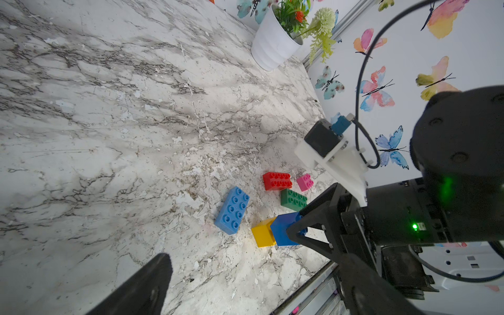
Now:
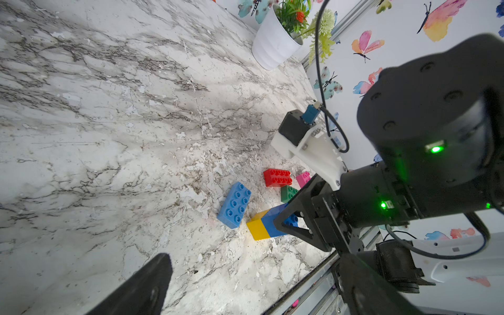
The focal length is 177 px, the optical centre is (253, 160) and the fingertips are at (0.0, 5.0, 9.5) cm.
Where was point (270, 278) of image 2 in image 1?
[269, 285]
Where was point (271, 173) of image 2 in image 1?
[271, 177]
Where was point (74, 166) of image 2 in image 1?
[67, 174]
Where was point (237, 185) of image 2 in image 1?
[235, 190]
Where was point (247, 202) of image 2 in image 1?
[246, 207]
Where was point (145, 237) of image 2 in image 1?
[139, 245]
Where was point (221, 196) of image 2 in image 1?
[219, 201]
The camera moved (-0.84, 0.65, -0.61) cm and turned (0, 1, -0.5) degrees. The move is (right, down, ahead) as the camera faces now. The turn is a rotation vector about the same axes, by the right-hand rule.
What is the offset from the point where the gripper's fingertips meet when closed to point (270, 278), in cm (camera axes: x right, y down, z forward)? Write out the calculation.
Match in image 1: (269, 285)
Lens distortion: small
With the camera's turn undone = (269, 285) rotated by (0, -1, 0.5) degrees = (265, 285)
Parallax in y = 285 - 278 = 7 px, too small to triangulate
Depth ≈ 28.9 cm
Right of the camera ≈ 2.7 cm
Down from the camera ≈ 18.1 cm
Offset = (right, down, depth) - fingertips = (2.7, 18.1, 28.9) - (0.0, 5.0, 9.5) = (2.7, 13.1, 19.4) cm
Between the fingers? no
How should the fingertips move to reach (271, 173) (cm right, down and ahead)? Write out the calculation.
Match in image 1: (271, 177)
Lens distortion: small
With the camera's turn undone = (271, 177) rotated by (0, -1, 0.5) degrees = (268, 177)
Parallax in y = 177 - 173 = 4 px, too small to triangulate
Depth ≈ 36.0 cm
Right of the camera ≈ 3.6 cm
Down from the camera ≈ 2.5 cm
Offset = (right, down, depth) - fingertips = (3.6, 2.5, 36.0) - (0.0, 5.0, 9.5) = (3.6, -2.5, 26.5) cm
Between the fingers? no
